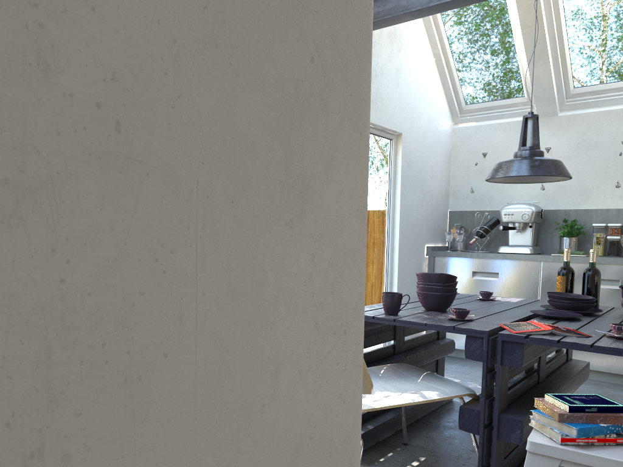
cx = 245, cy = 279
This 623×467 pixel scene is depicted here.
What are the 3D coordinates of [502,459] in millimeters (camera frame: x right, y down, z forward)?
(1129, 801, 2360)

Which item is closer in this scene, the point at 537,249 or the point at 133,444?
the point at 133,444

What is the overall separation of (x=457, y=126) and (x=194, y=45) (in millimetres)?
5757

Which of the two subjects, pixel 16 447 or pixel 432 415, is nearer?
pixel 16 447

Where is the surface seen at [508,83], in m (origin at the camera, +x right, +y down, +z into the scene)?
(2.59, -1.91, 5.19)

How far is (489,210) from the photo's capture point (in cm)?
549

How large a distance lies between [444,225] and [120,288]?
5674 mm

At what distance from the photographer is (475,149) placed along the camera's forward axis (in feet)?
18.2

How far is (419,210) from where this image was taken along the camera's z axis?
521 centimetres

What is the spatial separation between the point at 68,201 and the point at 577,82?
572 cm

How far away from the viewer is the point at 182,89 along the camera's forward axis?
22.4 inches

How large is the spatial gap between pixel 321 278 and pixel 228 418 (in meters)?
0.26

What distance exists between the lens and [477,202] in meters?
5.56

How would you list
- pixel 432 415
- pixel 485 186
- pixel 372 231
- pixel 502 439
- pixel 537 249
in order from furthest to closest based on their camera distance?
pixel 485 186
pixel 537 249
pixel 372 231
pixel 432 415
pixel 502 439

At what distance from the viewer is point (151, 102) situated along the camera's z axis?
540 mm

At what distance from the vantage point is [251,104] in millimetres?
654

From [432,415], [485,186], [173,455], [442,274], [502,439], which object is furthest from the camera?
[485,186]

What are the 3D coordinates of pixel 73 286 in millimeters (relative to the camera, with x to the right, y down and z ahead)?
(-159, 7, 489)

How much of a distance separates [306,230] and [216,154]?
0.20 meters

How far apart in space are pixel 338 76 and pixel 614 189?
5.11 meters

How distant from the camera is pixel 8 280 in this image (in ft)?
1.46

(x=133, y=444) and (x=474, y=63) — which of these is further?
(x=474, y=63)

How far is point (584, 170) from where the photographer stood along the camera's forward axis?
4913 millimetres
